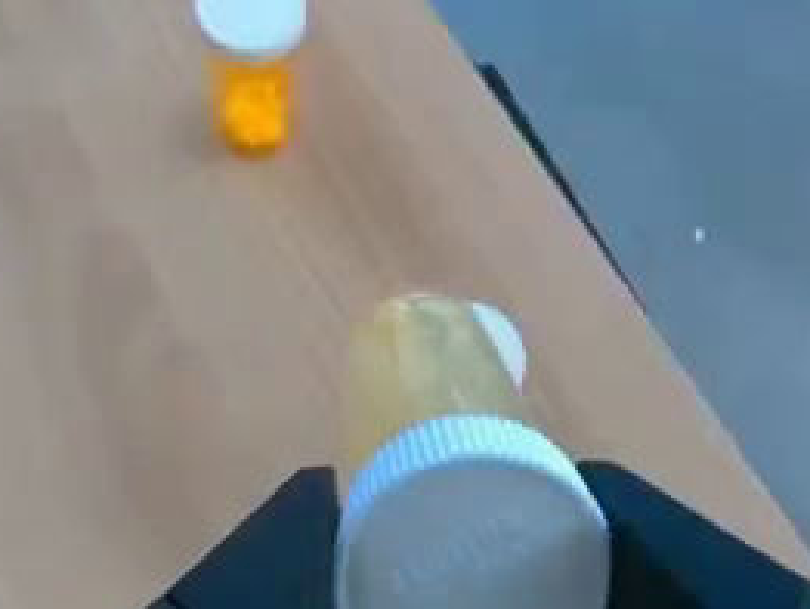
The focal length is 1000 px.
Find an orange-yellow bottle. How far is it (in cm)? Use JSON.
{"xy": [477, 536], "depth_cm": 9.0}
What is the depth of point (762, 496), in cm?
28.1
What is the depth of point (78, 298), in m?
0.276
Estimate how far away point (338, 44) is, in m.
0.304
